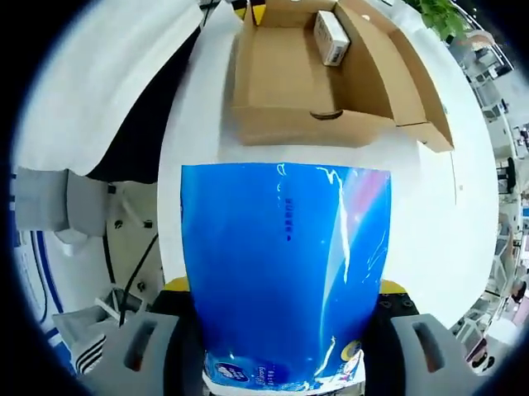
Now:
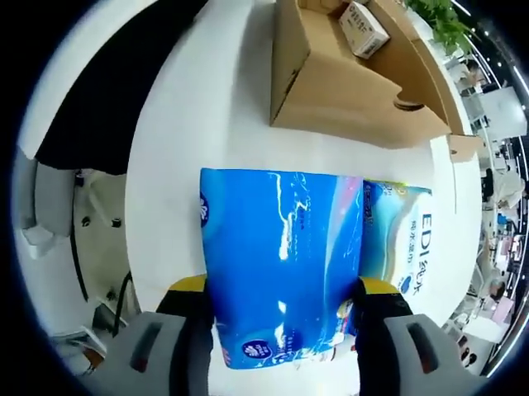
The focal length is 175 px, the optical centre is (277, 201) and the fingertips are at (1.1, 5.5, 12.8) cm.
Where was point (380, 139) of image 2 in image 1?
[339, 142]
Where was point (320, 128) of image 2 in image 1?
[288, 141]
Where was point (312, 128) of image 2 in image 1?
[281, 143]
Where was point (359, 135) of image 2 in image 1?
[321, 141]
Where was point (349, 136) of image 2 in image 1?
[315, 143]
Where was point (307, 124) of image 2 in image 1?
[276, 141]
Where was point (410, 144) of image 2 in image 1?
[366, 142]
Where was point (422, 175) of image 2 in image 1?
[401, 168]
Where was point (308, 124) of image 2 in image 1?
[277, 141]
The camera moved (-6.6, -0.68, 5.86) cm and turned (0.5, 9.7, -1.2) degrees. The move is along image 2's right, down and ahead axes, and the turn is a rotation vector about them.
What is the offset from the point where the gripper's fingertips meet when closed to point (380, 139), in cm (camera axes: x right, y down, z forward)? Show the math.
Match in image 1: (339, 142)
Lens distortion: too large to triangulate
Depth ≈ 15.0 cm
Right of the camera ≈ 10.6 cm
Down from the camera ≈ -6.4 cm
Offset = (right, down, depth) - fingertips = (10.6, -6.4, 15.0) - (1.1, 5.5, 12.8) = (9.5, -11.9, 2.2) cm
Would the fingertips close on that exact spot? no
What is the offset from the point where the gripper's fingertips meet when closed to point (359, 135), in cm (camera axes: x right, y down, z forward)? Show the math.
Match in image 1: (321, 141)
Lens distortion: too large to triangulate
Depth ≈ 14.7 cm
Right of the camera ≈ 7.9 cm
Down from the camera ≈ -6.4 cm
Offset = (right, down, depth) - fingertips = (7.9, -6.4, 14.7) - (1.1, 5.5, 12.8) = (6.8, -11.9, 1.9) cm
Would the fingertips close on that exact spot? no
